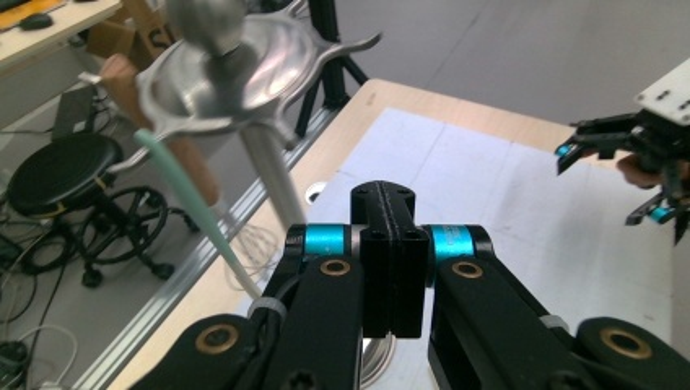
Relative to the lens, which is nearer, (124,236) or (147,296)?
(147,296)

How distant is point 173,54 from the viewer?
0.542 ft

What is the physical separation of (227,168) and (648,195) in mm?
1391

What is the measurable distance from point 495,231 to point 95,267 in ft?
4.521

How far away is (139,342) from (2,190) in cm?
103.1

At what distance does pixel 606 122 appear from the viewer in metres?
0.425

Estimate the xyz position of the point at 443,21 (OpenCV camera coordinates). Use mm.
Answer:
(585, -1033, 2101)

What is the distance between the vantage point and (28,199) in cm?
93.2

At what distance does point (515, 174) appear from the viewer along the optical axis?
1.936 ft

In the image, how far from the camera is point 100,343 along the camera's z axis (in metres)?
1.107

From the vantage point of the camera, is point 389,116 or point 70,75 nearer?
point 389,116

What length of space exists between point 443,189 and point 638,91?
1573 millimetres

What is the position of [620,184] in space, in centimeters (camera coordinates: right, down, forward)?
(43.8, -1.6, 55.8)

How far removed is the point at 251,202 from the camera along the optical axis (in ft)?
4.536

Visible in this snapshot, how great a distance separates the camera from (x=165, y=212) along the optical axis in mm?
1241

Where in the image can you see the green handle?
[196,212]

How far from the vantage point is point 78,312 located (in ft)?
3.866

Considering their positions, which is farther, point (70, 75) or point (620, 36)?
point (620, 36)
